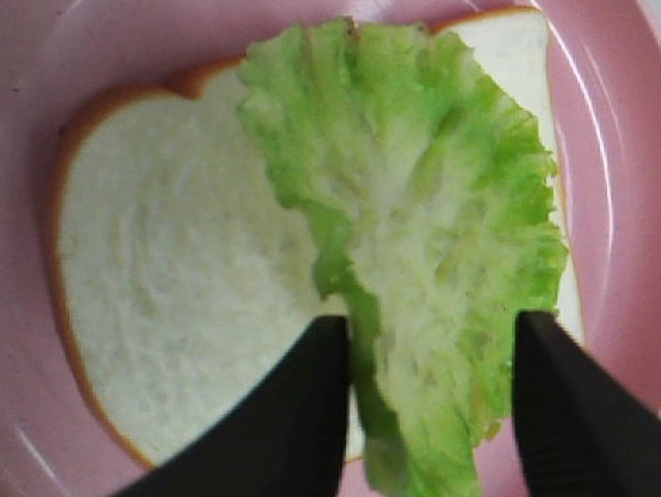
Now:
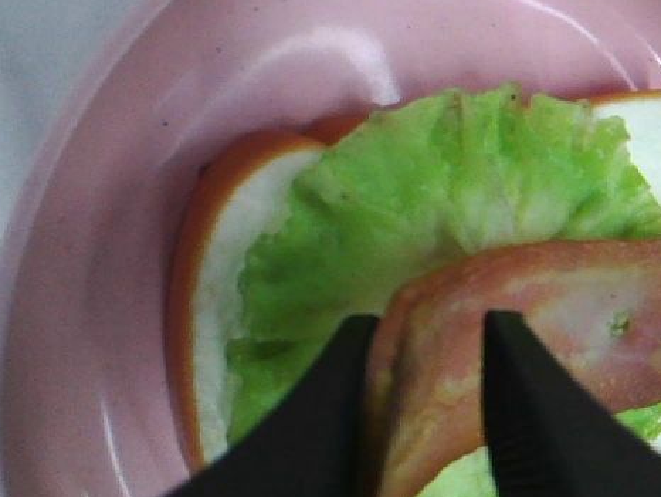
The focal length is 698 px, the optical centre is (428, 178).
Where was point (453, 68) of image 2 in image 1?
[310, 7]
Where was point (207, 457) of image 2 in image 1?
[100, 393]
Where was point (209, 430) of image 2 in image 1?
[93, 368]
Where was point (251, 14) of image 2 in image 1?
out of view
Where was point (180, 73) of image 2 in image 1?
[20, 38]
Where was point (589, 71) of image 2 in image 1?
out of view
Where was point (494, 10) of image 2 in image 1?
out of view
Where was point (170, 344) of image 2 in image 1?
[53, 296]
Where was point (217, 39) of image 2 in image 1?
[53, 1]
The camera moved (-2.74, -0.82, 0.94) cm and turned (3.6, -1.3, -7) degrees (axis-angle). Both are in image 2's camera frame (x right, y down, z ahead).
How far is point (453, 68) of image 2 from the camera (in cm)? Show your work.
Match in image 1: (310, 7)
Lens distortion: small
With the camera's turn undone = (310, 7) rotated by (-3.6, 1.3, 7) degrees = (346, 41)
Parallax in x = 346 - 453 = -107 px
Pixels from centre = 346 - 428 = -82 px
Depth = (focal length * move right - pixels from centre * move ahead) / parallax = (698 * (-2.74) - (-82) * 0.94) / (-107) = (-1912.52 - (-77.08)) / (-107) = -1835.44 / (-107) = 17.2 cm
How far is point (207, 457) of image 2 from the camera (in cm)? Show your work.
Match in image 1: (100, 393)
Lens distortion: small
With the camera's turn undone = (100, 393) rotated by (-3.6, 1.3, 7) degrees = (86, 398)
Parallax in x = 86 - 207 = -121 px
Pixels from centre = 86 - 428 = -342 px
Depth = (focal length * move right - pixels from centre * move ahead) / parallax = (698 * (-2.74) - (-342) * 0.94) / (-121) = (-1912.52 - (-321.48)) / (-121) = -1591.04 / (-121) = 13.1 cm
